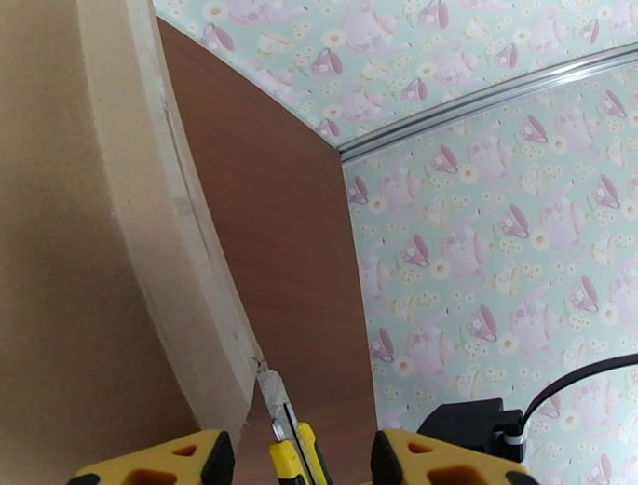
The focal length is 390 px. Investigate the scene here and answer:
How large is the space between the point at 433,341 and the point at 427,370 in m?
0.055

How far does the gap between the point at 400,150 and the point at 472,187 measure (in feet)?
0.581

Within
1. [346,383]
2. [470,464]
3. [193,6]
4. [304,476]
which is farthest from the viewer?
[346,383]

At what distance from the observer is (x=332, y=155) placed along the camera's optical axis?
2.458 ft

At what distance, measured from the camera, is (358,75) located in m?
0.645

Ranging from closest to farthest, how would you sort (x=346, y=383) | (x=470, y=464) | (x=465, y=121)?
(x=470, y=464)
(x=346, y=383)
(x=465, y=121)

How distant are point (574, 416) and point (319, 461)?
0.564m

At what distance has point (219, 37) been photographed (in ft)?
1.693

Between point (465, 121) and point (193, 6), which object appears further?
point (465, 121)

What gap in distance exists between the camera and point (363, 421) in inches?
22.57

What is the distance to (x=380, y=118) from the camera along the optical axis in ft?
2.539

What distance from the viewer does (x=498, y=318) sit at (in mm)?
627

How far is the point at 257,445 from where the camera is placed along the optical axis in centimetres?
36.8

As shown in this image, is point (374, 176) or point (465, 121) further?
point (374, 176)

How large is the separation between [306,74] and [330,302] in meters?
0.377

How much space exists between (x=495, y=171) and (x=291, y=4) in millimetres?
473

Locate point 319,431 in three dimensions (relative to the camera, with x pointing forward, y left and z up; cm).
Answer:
(46.9, -0.3, -24.5)

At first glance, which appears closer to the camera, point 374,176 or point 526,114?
point 526,114

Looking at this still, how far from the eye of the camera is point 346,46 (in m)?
0.574

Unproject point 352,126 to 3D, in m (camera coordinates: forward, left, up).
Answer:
(0.784, -0.070, 0.238)

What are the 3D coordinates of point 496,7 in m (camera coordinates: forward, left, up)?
(0.496, -0.293, 0.380)

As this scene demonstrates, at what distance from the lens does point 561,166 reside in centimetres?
61.9

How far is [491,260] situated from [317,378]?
1.253ft
